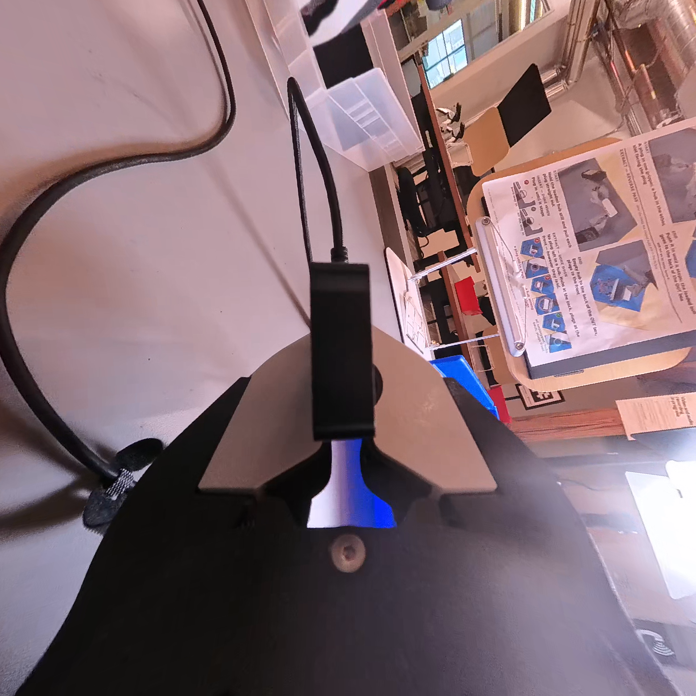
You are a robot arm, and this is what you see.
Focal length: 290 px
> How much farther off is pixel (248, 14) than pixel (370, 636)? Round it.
about 25 centimeters
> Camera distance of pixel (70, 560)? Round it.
about 9 centimeters
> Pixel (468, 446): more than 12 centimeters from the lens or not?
no
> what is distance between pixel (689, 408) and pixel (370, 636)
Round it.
about 297 centimeters
